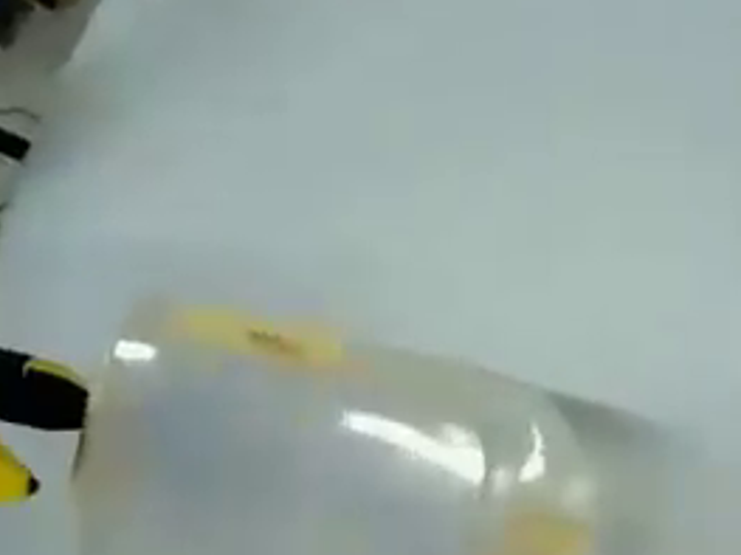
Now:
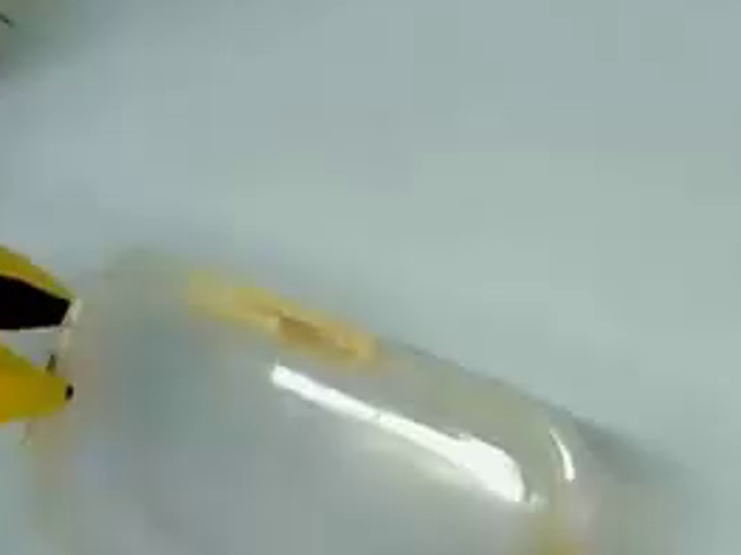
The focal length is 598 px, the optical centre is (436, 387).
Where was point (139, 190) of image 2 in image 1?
[167, 249]
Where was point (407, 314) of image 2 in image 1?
[415, 327]
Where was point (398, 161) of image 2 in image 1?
[394, 183]
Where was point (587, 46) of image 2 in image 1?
[559, 38]
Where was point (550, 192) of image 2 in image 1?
[540, 185]
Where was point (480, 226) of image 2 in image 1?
[476, 231]
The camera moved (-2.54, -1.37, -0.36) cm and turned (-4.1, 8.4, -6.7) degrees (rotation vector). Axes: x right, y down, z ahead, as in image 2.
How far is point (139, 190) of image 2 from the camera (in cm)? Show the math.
In image 1: (167, 249)
Lens distortion: too large to triangulate
Depth by eye ≈ 29.0 cm
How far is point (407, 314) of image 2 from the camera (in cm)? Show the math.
In image 1: (415, 327)
Lens distortion: small
Corrected for the turn = (415, 327) rotated by (4.1, -8.4, 6.7) degrees = (336, 275)
Parallax in x = 336 - 407 = -71 px
Pixels from centre = 336 - 436 = -100 px
Depth = (focal length * move right - pixels from centre * move ahead) / parallax = (598 * (-2.54) - (-100) * (-0.36)) / (-71) = (-1518.92 - 36) / (-71) = -1554.92 / (-71) = 21.9 cm
